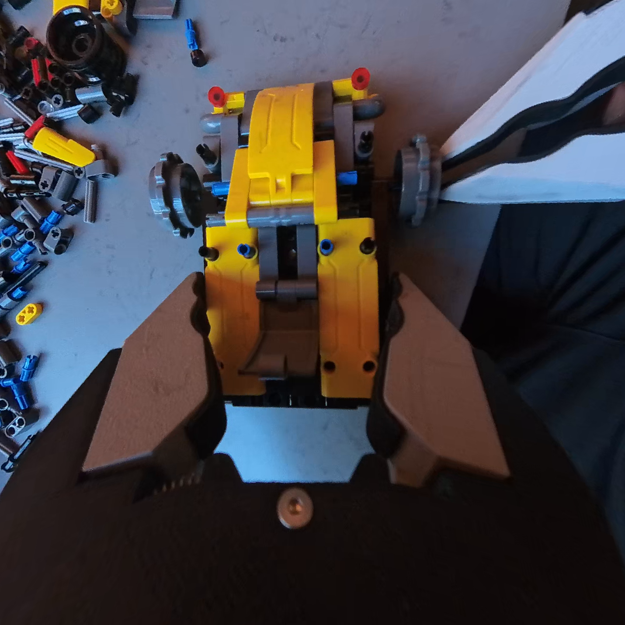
Euclidean distance the spot at 476,146 to the yellow car located at 291,238:
8.3 centimeters
measured depth of the yellow car located at 291,238:
12.4 centimeters
the spot at 217,31 depth value:
15.6 centimeters
the spot at 44,144 vs the spot at 476,146 depth delta:
3.6 centimeters
the spot at 428,283 camera depth:
15.7 centimeters
the spot at 260,139 depth:
11.0 centimeters
distance the spot at 217,31 to the spot at 44,144:
11.6 centimeters
closest between the spot at 481,173 and the spot at 247,418:
The spot at 481,173
